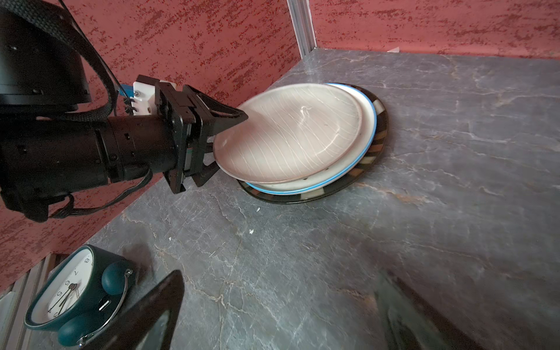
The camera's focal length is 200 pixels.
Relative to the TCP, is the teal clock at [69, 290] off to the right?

no

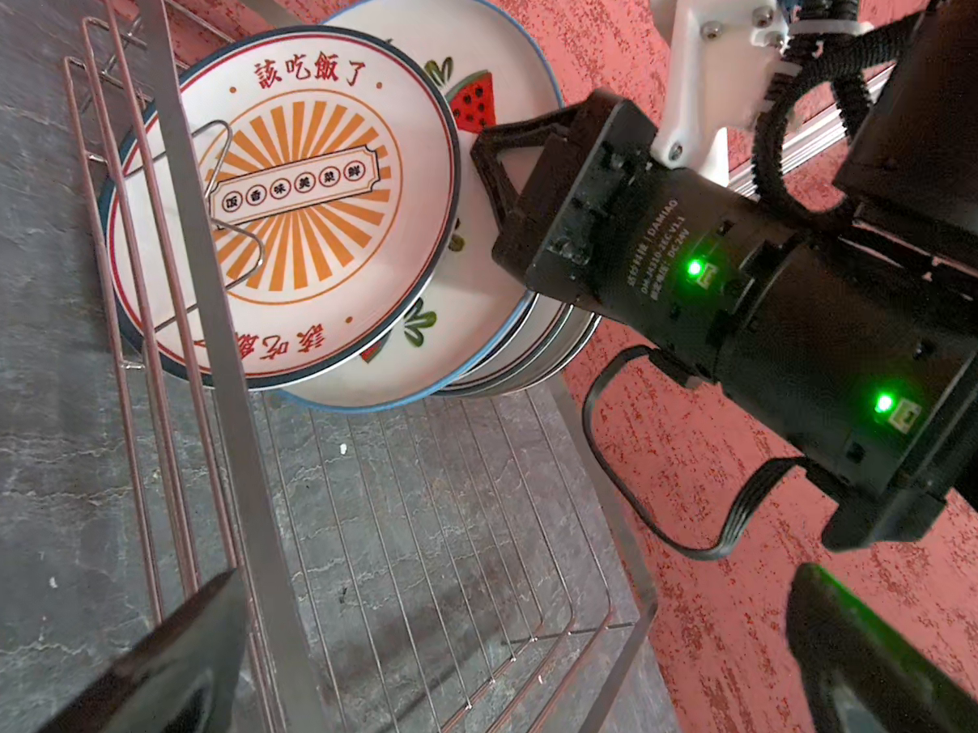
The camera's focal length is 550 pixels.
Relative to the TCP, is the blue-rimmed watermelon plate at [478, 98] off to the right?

no

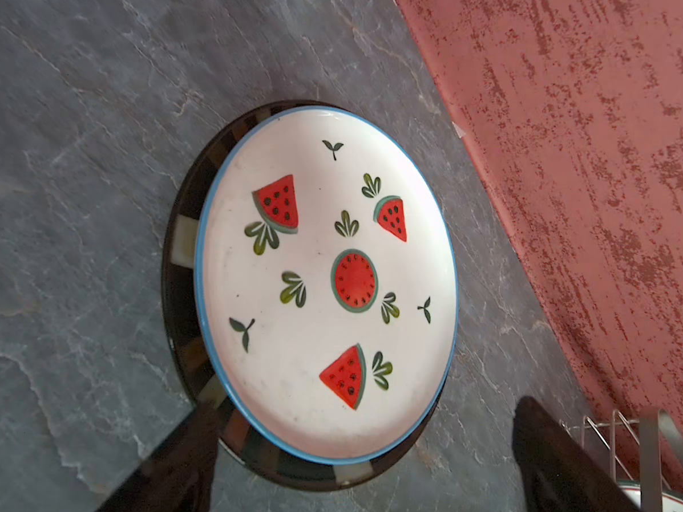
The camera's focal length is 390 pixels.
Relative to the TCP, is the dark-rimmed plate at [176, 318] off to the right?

no

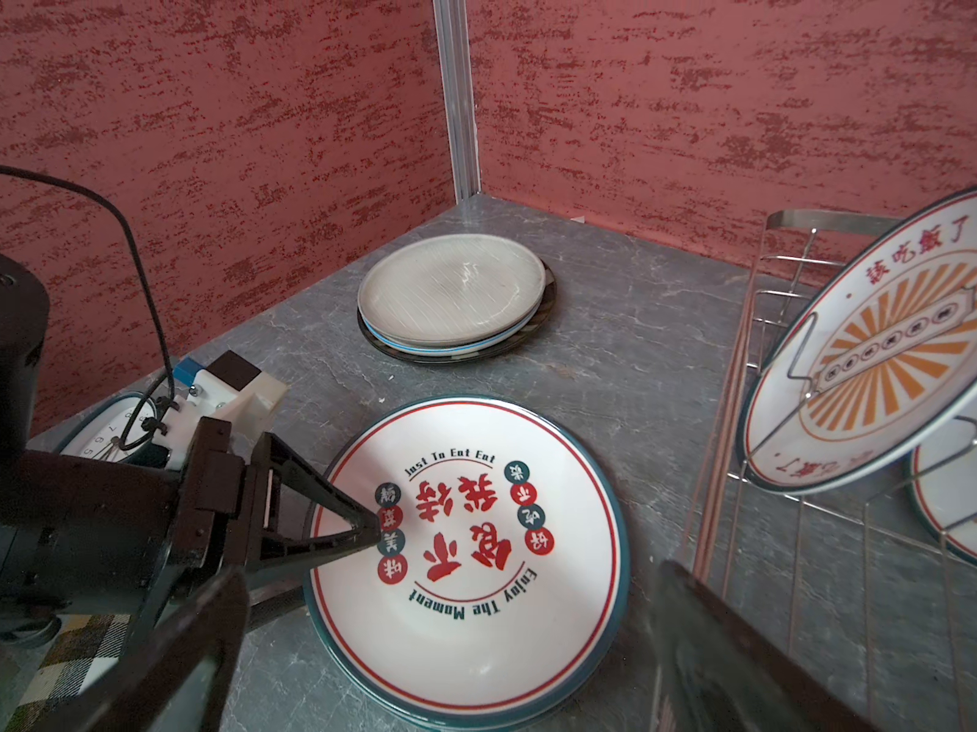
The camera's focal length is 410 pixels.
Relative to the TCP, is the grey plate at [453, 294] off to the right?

yes

